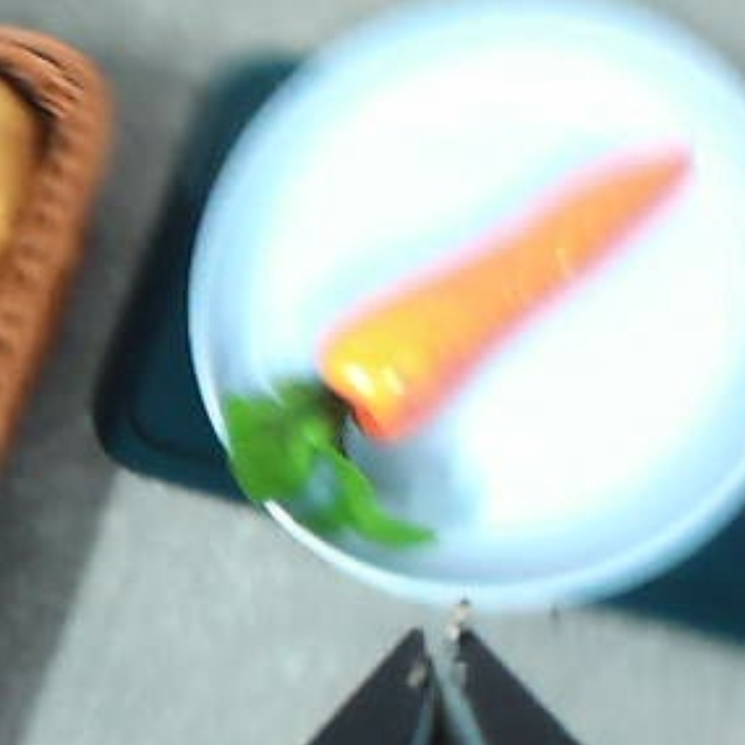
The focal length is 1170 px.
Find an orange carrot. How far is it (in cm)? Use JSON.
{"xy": [403, 356], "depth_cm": 35.9}
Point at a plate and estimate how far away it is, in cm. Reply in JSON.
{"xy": [618, 430], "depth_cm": 38.3}
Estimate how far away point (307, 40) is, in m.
0.45
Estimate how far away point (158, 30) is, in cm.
46.1
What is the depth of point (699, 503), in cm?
35.5
